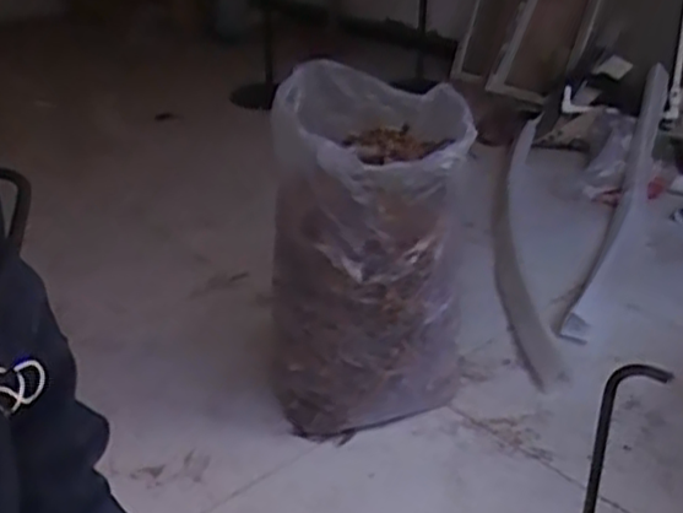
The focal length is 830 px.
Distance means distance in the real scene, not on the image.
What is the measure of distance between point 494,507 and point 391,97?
90.4 cm

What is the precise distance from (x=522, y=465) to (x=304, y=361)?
20.78 inches

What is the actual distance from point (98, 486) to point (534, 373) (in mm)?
1712

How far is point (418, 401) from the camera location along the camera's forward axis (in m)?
1.859

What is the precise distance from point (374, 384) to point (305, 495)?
10.96 inches

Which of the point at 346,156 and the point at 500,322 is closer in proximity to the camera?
the point at 346,156

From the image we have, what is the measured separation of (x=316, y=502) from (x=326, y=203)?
63.4 centimetres

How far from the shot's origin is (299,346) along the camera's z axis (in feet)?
5.935

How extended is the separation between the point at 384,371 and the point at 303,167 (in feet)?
1.515

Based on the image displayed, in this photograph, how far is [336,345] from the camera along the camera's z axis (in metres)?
1.722

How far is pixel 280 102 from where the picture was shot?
1716mm

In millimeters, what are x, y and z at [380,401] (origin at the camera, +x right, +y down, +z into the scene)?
(85, 313, 1783)

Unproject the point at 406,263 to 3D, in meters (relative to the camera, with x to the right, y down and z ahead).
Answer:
(0.137, 0.014, 1.740)

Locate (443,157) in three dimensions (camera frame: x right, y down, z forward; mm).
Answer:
(202, -196, 1638)

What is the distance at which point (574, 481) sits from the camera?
1.728m

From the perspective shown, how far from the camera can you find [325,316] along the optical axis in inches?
68.10

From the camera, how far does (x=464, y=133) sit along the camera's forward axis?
65.67 inches

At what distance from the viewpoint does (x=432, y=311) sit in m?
1.780

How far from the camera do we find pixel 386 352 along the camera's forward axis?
1.763 metres

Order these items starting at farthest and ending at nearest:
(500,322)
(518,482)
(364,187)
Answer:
1. (500,322)
2. (518,482)
3. (364,187)

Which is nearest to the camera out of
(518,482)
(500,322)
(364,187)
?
(364,187)

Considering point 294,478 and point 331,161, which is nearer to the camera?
point 331,161
